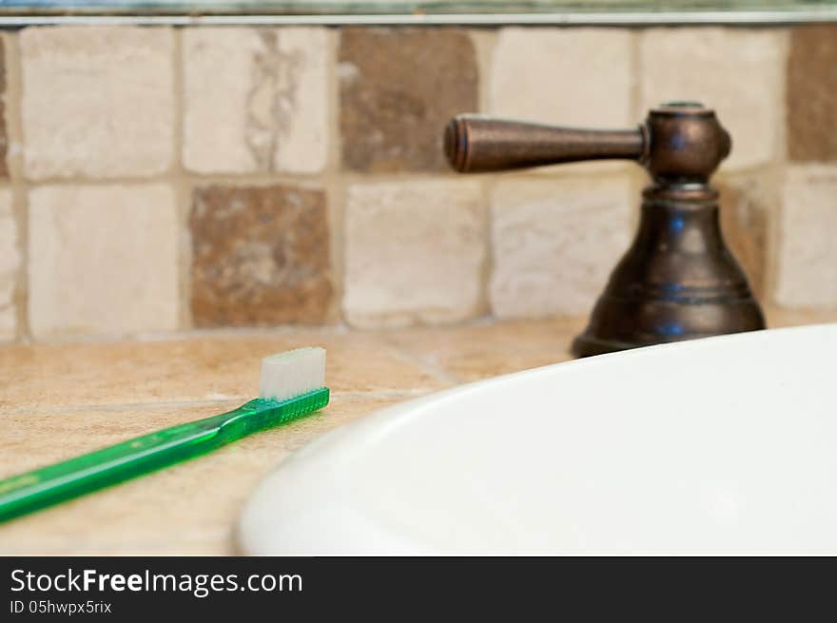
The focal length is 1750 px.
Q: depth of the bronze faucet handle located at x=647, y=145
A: ~54.1cm.
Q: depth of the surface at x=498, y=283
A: ~61.2cm.
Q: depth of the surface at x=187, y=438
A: ~42.0cm.
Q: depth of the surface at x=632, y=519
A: ~45.5cm.
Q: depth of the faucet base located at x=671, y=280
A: ~53.9cm.
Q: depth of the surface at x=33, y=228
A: ~57.5cm.
